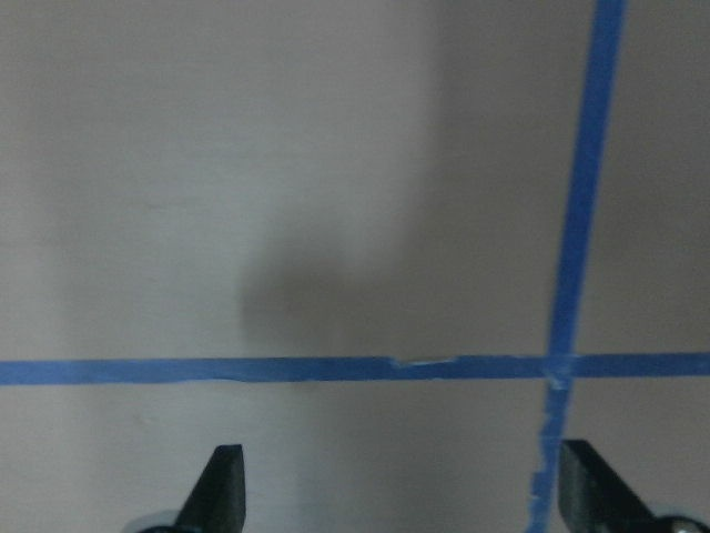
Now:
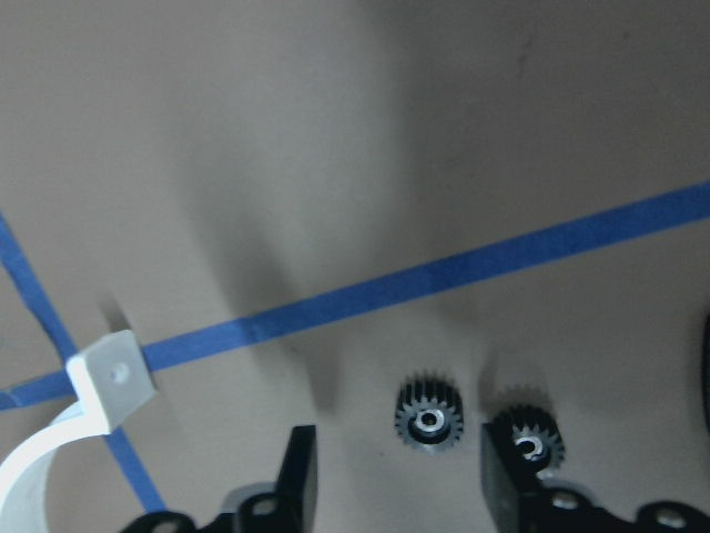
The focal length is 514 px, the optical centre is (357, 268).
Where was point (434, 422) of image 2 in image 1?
out of view
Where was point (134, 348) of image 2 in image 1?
out of view
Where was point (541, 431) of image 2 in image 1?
out of view
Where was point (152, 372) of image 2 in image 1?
out of view
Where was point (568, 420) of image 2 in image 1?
out of view
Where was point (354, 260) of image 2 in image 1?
out of view
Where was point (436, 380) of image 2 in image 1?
out of view
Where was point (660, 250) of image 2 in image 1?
out of view
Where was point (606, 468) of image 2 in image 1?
out of view
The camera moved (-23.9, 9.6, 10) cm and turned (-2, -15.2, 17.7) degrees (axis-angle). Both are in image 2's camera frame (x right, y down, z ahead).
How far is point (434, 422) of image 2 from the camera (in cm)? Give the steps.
Same point in image 1: out of view, so can't triangulate
Depth by eye ≈ 16.5 cm
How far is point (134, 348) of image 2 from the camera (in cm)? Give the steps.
Same point in image 1: out of view, so can't triangulate
Depth by eye ≈ 17.2 cm
